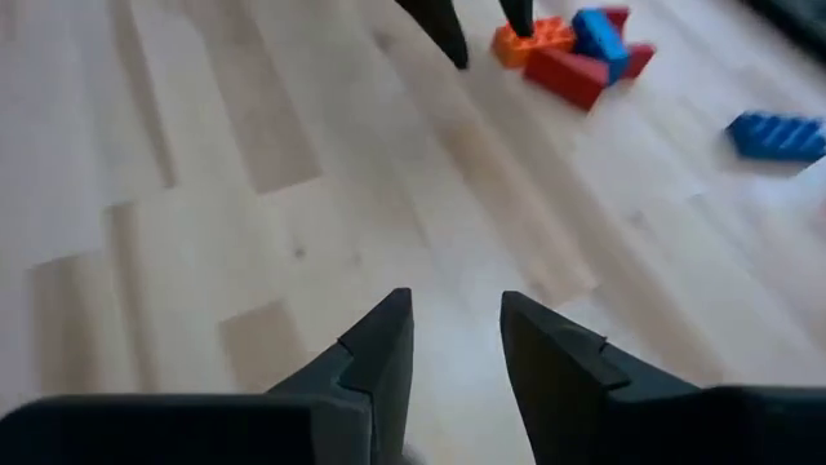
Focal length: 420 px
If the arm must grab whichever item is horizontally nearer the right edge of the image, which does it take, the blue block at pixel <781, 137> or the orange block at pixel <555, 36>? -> The blue block
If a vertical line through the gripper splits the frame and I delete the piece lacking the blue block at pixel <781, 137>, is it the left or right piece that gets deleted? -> Left
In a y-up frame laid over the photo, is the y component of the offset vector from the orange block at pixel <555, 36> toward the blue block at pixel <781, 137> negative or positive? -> Negative
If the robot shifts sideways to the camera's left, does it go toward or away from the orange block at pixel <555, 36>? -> Away from
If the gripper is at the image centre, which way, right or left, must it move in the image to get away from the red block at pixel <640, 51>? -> Left
